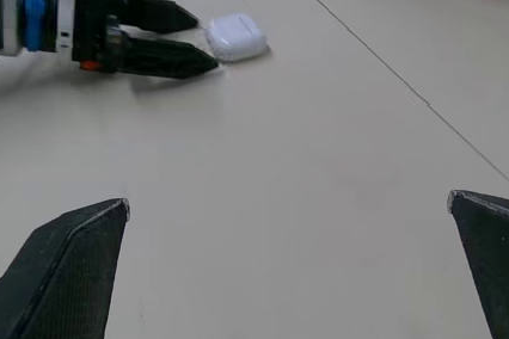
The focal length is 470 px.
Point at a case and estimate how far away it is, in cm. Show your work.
Pixel: (237, 36)
Edges: (209, 45), (261, 30)
Size in the image = sqrt((261 - 209)**2 + (45 - 30)**2) = 54 px
Real size ~ 4.6 cm
Depth = focal length * real size / size in the image = 470 * 4.6 / 54 = 40.0 cm
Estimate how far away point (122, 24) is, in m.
0.411
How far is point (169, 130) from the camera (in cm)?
32.6
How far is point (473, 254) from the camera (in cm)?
9.5
